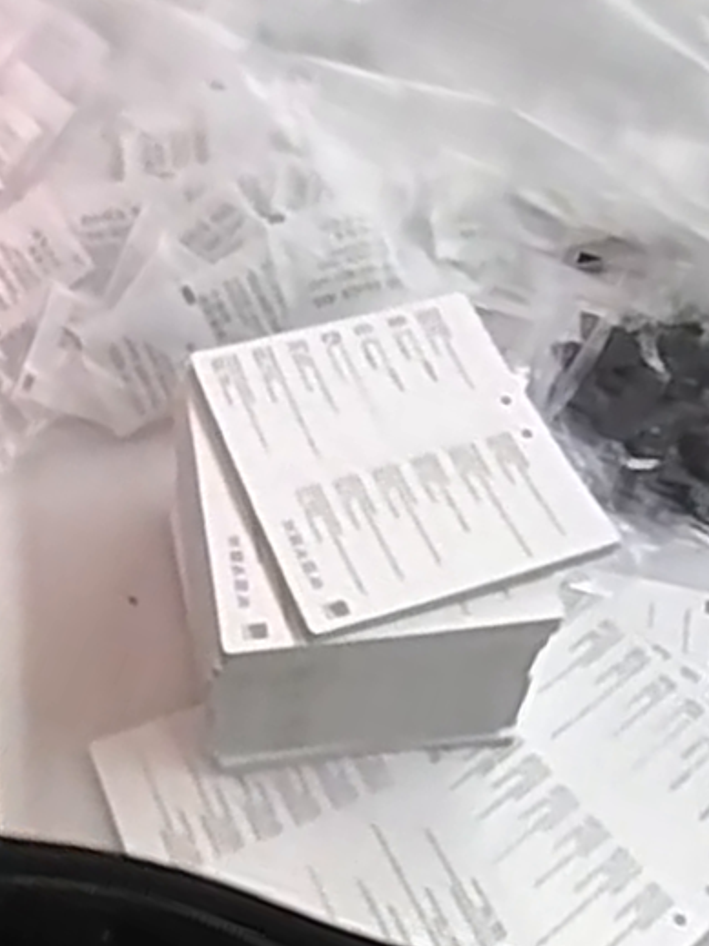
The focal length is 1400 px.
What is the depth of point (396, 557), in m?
0.378
